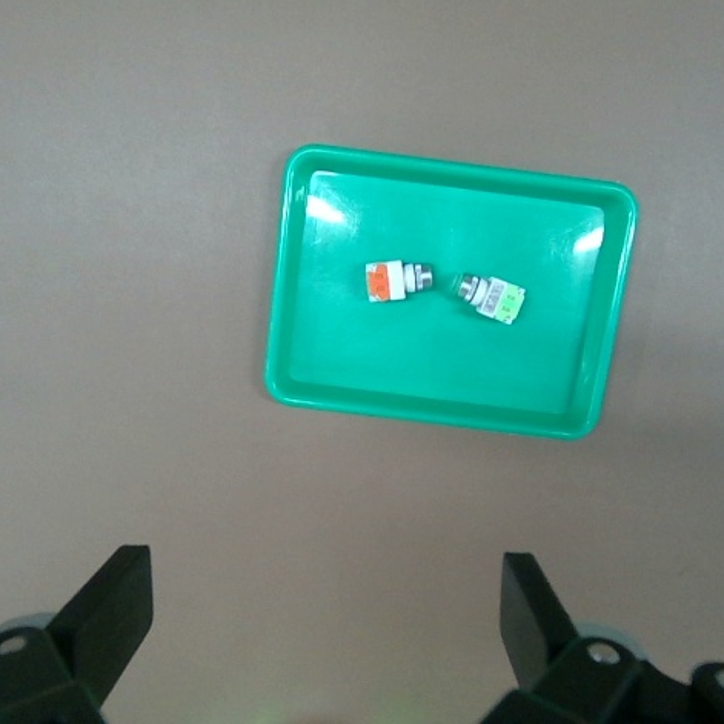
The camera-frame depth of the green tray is six hundred fifteen millimetres.
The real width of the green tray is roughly three hundred forty millimetres.
